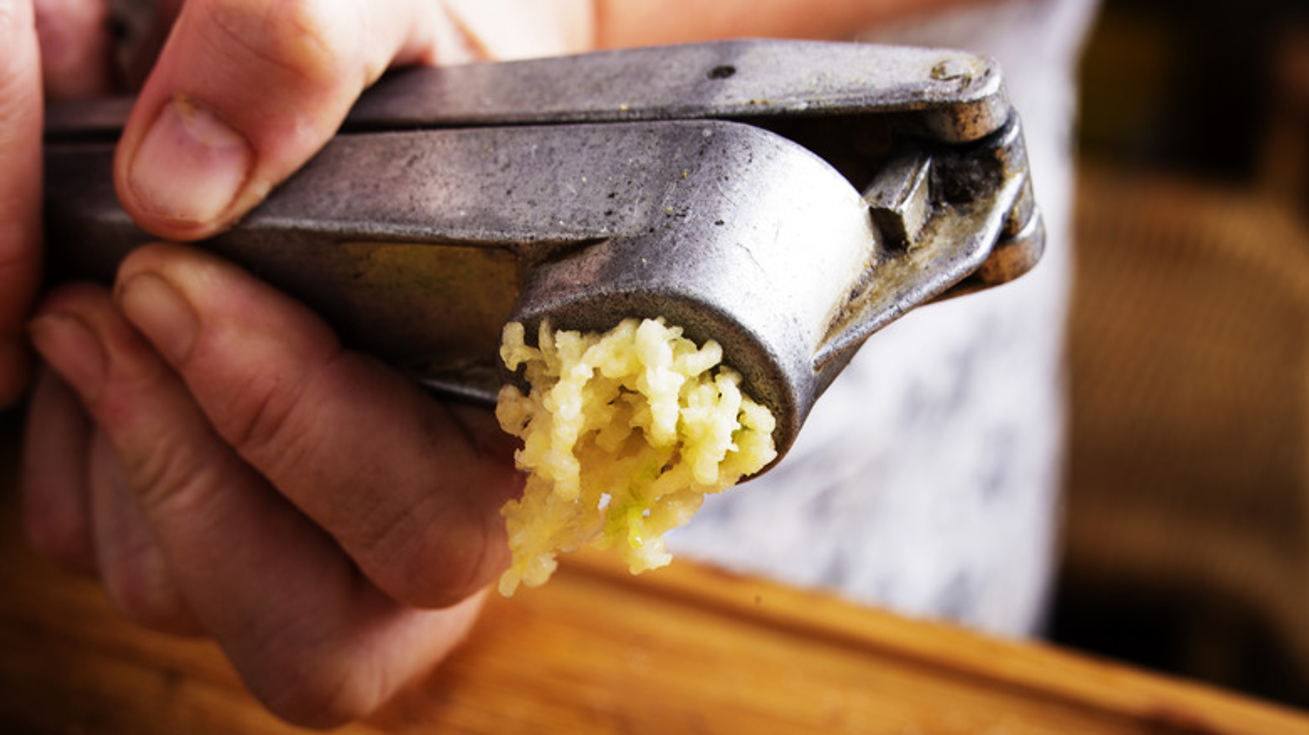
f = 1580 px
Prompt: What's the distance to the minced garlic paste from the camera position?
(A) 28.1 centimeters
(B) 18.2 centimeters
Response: (B) 18.2 centimeters

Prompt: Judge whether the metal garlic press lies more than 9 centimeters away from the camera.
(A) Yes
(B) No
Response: (A) Yes

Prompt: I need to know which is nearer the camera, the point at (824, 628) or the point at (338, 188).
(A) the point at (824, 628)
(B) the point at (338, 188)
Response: (B) the point at (338, 188)

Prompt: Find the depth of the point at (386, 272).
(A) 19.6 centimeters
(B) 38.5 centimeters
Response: (A) 19.6 centimeters

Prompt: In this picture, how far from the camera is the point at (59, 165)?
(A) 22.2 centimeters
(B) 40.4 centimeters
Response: (A) 22.2 centimeters

